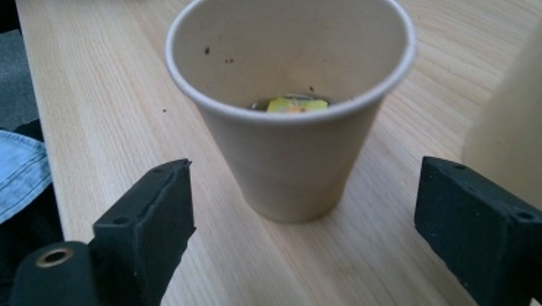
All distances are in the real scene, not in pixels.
The segment joining the point at (380, 157) and the point at (59, 15) has a length of 28 centimetres.
The camera sees the point at (273, 154) at a depth of 9 centimetres.
The range offset of the point at (22, 172) beyond the point at (287, 68) is 12 centimetres.
Seen from the camera, the point at (380, 157) lies at a depth of 16 centimetres.
